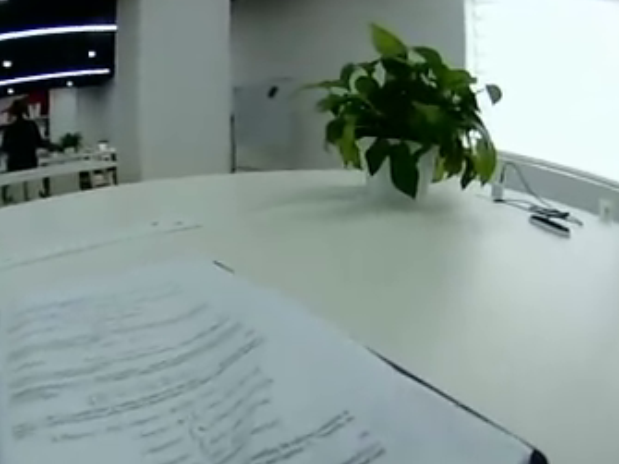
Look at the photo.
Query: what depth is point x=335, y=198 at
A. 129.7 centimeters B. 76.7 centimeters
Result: B. 76.7 centimeters
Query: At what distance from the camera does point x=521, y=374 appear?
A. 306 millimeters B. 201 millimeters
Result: B. 201 millimeters
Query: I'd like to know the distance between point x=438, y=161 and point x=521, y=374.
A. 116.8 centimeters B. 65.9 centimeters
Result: B. 65.9 centimeters
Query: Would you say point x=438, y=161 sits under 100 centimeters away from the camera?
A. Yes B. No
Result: A. Yes
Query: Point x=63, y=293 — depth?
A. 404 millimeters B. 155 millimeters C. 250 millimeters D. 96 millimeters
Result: C. 250 millimeters
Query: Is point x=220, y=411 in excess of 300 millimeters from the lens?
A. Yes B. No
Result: B. No
